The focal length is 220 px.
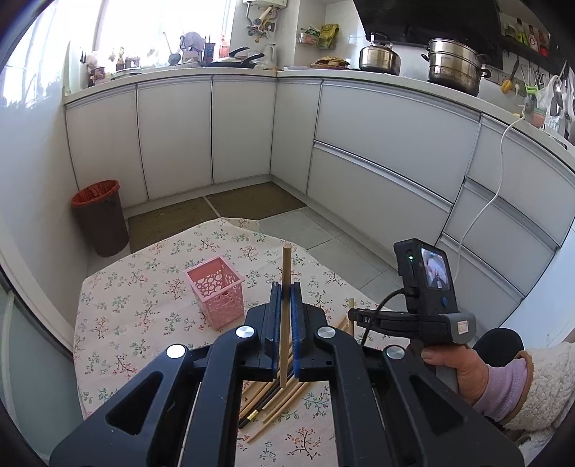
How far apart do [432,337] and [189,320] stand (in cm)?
39.1

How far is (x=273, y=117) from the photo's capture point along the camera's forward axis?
1.244 m

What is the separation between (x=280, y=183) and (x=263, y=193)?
159 mm

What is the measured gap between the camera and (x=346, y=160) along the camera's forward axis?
92.7 cm

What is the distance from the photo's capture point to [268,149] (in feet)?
4.485

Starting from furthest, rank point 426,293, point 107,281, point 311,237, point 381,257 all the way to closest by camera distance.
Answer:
point 311,237, point 381,257, point 107,281, point 426,293

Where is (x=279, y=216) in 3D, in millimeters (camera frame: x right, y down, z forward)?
(-44, -105, 1206)

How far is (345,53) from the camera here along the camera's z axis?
1.191 meters

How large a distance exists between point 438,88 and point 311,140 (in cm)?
69.6

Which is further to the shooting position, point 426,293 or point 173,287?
point 173,287

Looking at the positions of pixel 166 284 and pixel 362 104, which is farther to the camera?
pixel 362 104

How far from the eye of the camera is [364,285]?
84.2 cm

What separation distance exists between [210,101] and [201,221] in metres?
0.648

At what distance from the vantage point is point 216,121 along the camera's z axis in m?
1.060

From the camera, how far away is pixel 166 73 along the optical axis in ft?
2.394

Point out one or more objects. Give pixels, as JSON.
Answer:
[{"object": "pink perforated basket", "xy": [216, 291]}, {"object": "wooden chopstick", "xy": [286, 265]}, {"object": "red liner", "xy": [97, 193]}]

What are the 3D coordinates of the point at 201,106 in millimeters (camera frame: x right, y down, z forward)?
(-452, -677, 959)

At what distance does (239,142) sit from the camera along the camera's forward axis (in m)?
1.216
